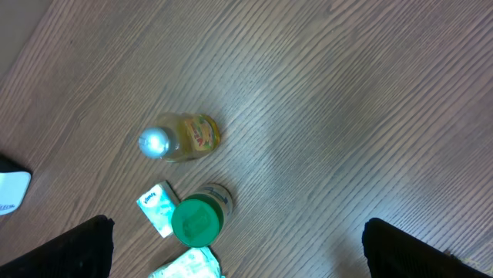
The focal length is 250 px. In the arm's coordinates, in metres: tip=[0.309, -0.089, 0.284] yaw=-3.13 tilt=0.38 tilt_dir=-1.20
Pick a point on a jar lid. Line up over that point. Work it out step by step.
Jar lid: at (196, 224)
Going straight down, the gripper lands at: (271, 146)
Offset right in the picture ≈ -0.093 m
Offset up in the picture ≈ -0.095 m
Picture right, in the arm's axes = (cos(yaw), sin(yaw)) = (cos(-3.13), sin(-3.13)) = (-1.000, -0.012)
Picture up, in the arm's axes = (-sin(yaw), cos(yaw)) = (0.012, -1.000)
Move = offset right * picture right + offset up * picture up = -0.093 * (-1.000, -0.012) + (-0.095) * (0.012, -1.000) = (0.092, 0.096) m
Target = tip + move = (0.309, -0.089) + (0.092, 0.096) = (0.401, 0.007) m
Distance to move = sqrt(0.092^2 + 0.096^2) = 0.133 m
Lined up before the move (within 0.02 m)? 0.133 >= 0.02, so no
